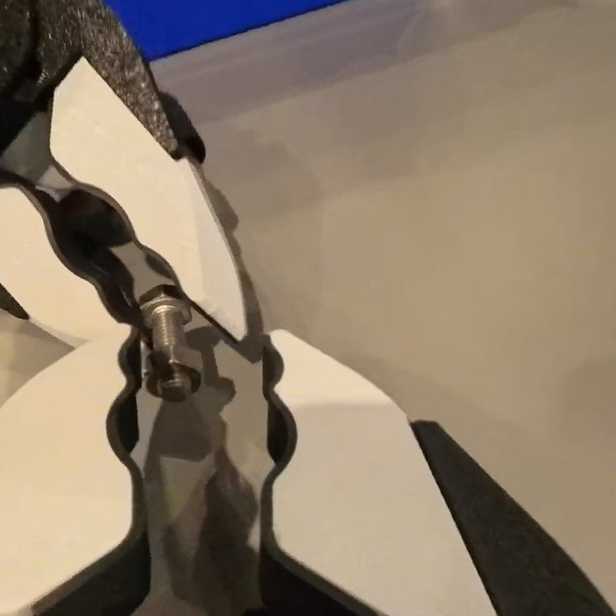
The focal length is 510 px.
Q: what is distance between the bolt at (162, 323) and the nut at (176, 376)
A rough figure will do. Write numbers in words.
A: Two centimetres
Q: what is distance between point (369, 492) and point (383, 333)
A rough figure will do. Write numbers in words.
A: Twelve centimetres
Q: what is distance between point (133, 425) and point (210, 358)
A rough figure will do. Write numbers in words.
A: Nine centimetres
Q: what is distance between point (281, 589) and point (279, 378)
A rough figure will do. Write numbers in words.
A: Five centimetres
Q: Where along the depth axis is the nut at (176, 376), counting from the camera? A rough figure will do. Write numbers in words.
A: Fourteen centimetres
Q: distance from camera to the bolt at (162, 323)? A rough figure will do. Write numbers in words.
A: Fifteen centimetres
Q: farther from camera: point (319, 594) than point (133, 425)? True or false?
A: False
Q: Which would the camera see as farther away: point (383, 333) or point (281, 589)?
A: Point (383, 333)
